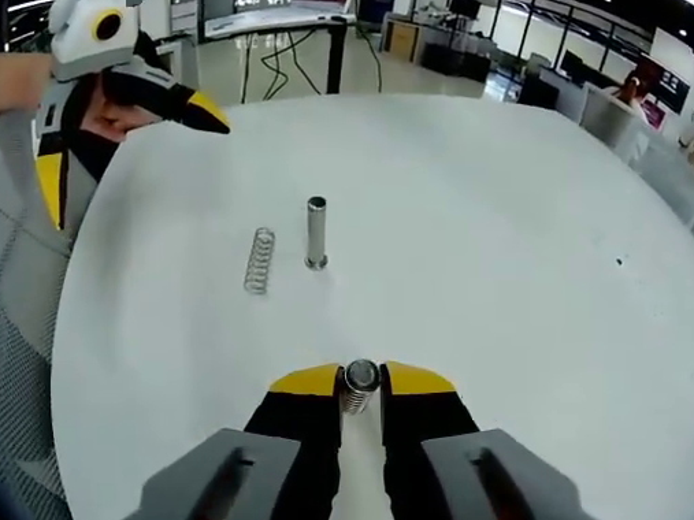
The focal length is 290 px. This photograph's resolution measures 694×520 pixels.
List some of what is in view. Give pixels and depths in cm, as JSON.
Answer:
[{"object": "sprung pin", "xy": [362, 378], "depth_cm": 11.7}]

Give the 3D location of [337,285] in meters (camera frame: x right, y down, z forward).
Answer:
(-0.007, 0.018, 0.205)

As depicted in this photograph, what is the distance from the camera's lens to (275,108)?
1.345ft

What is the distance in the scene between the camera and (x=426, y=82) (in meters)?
3.203

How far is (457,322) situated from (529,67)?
16.275 feet

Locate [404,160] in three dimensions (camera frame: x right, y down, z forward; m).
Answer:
(0.069, -0.118, 0.327)

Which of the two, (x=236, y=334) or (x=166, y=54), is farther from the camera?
(x=166, y=54)

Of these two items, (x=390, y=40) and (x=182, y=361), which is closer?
(x=182, y=361)

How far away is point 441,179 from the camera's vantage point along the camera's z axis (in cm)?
30.6

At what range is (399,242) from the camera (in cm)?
23.7

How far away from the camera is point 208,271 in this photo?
202mm

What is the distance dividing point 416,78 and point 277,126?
12.553ft

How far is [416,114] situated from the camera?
43.8cm

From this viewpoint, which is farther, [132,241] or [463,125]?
[463,125]

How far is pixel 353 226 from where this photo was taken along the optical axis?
9.65 inches

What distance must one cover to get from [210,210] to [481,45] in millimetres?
5111

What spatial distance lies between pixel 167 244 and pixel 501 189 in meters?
0.362

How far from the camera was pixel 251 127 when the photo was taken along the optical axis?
1.178 ft
